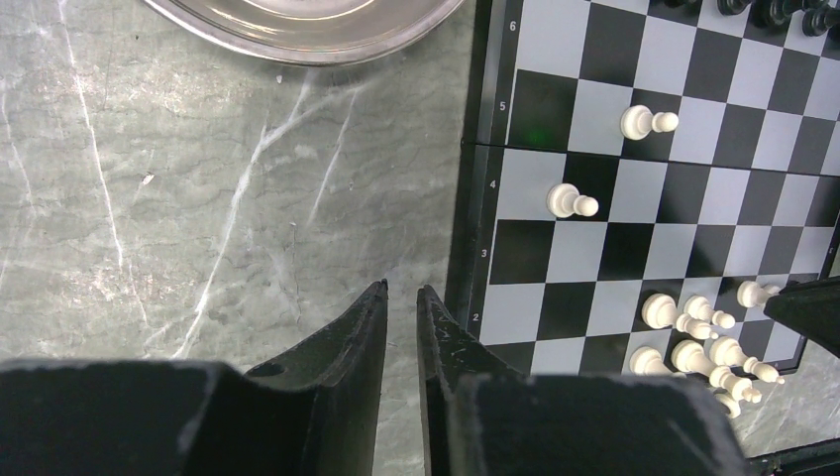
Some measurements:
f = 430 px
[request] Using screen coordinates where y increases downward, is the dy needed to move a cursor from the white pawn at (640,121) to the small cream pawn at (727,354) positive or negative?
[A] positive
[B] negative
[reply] A
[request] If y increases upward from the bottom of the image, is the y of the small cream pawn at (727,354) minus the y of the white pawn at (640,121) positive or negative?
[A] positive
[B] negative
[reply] B
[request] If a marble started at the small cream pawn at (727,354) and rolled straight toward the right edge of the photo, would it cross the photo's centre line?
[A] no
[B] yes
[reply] A
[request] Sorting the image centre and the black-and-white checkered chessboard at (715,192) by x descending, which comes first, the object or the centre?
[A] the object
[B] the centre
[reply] A
